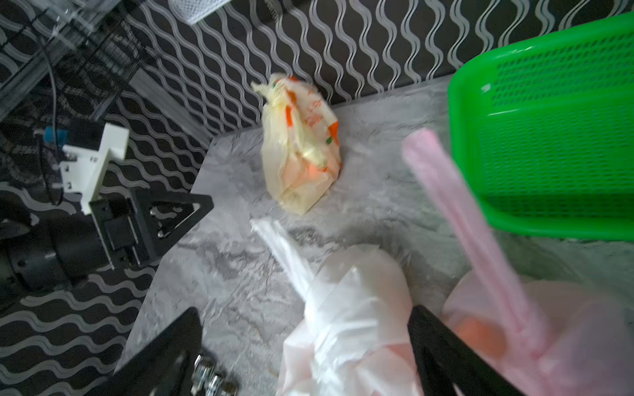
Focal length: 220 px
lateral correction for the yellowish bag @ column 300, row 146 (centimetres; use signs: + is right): -1.6
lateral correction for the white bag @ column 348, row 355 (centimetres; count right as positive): +3.7
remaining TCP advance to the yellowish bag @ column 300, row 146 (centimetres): 32.7
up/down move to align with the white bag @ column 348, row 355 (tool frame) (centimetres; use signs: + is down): +12.7
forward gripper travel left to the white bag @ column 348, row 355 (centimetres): 5.8
